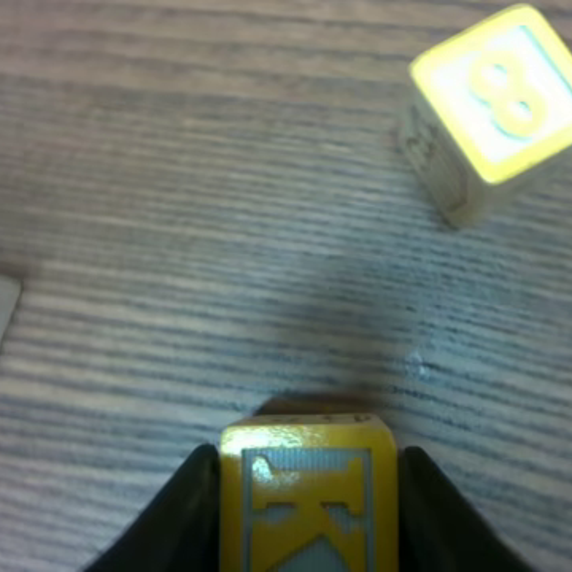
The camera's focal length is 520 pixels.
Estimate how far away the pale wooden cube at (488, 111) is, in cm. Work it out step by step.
True span ≈ 3.9 cm
Endpoints: (413, 166), (568, 53)
Span in the image = √((568 − 413)² + (166 − 53)²) = 192 px
Depth = focal length × true span / span in the image = 520 × 3.9 / 192 = 10.6 cm
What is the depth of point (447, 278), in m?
0.124
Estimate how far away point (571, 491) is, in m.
0.113
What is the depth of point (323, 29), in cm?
13.9
